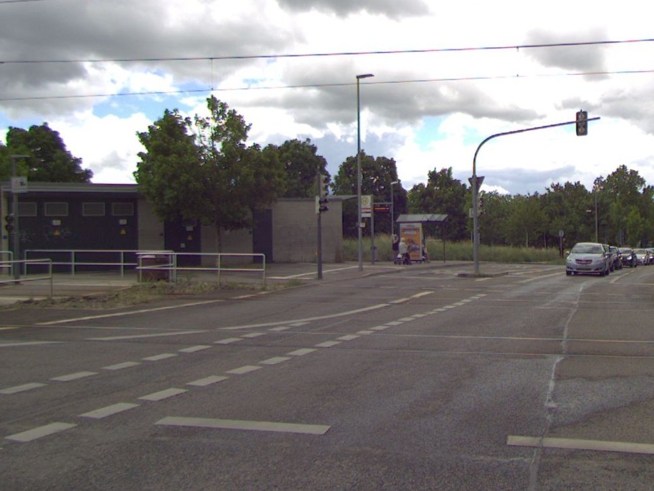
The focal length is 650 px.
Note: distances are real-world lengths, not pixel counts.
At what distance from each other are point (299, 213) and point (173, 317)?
23.4 m

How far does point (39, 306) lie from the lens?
583 inches

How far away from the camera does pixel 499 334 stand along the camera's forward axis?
998cm

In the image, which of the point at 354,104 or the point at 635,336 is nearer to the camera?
the point at 635,336

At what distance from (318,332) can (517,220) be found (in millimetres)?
61381

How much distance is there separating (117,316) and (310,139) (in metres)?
44.0

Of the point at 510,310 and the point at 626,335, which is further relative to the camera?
the point at 510,310

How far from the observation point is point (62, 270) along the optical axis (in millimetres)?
26225

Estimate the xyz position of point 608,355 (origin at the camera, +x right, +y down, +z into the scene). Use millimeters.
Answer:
(3678, 1385, 8165)

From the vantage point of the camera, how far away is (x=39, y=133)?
49.2 metres

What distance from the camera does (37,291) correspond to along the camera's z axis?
59.5ft

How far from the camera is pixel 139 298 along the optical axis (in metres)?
16.4

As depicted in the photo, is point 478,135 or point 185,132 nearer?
point 478,135

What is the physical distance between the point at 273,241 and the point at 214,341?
83.0ft

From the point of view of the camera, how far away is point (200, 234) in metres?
33.6

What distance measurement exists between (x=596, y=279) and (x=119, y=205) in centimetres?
2188

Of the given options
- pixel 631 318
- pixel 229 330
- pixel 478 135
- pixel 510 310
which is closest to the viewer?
pixel 229 330

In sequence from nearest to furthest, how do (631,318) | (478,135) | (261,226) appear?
(631,318), (478,135), (261,226)

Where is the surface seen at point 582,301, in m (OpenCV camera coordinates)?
(6.14, 1.30, 15.08)

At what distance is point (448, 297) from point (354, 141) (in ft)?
148

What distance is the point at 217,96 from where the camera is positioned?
96.3 ft

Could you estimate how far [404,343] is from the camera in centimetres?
946

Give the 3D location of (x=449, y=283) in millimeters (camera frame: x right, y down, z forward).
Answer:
(3731, 1115, 19456)
